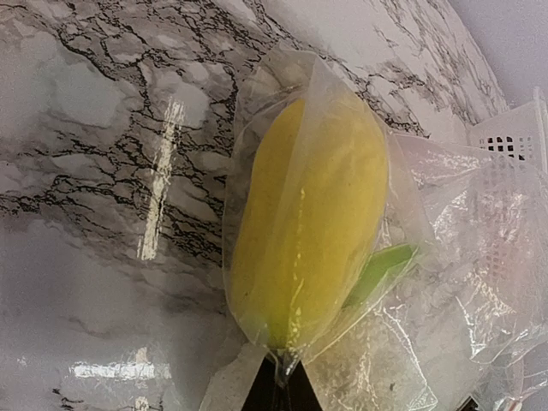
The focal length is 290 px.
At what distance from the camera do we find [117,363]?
0.341ft

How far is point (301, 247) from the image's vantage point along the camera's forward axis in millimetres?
91

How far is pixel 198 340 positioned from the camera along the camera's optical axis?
127 millimetres

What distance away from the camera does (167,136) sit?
116 mm

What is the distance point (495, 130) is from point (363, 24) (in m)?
0.211

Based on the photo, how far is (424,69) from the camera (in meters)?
0.245

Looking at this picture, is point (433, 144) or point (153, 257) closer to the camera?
point (153, 257)

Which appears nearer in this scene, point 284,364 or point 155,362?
point 284,364

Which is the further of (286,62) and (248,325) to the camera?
(286,62)

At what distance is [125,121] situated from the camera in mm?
105

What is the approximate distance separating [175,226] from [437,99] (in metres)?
0.282

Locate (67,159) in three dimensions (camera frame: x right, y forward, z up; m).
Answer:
(-0.085, 0.093, 0.021)

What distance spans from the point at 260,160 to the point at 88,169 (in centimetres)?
7.0

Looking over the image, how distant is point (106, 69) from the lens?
98mm

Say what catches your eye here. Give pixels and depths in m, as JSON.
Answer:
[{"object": "yellow toy", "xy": [312, 218], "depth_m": 0.093}]

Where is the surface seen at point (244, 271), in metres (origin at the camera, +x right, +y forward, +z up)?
(-0.012, 0.096, -0.020)

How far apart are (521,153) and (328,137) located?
28.9 cm

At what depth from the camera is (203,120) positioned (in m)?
0.125
